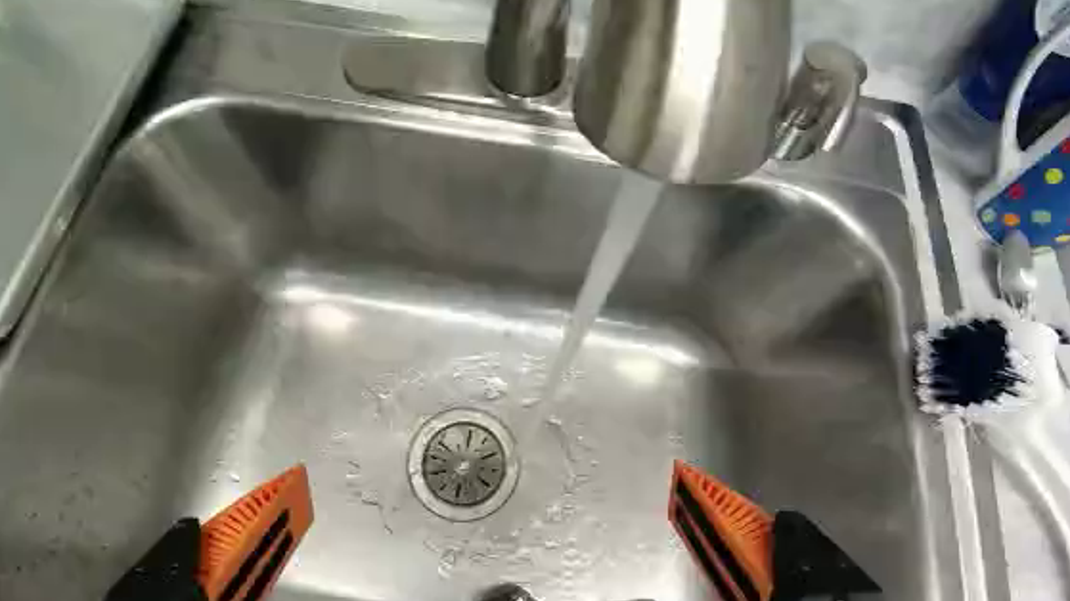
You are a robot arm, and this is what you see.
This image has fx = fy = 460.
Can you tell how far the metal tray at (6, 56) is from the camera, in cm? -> Approximately 32.8 centimeters.
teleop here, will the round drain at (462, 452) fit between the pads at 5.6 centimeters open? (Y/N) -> N
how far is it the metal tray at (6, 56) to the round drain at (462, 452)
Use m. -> ~0.488 meters
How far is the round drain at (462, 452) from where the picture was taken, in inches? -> 18.6 inches from the camera.
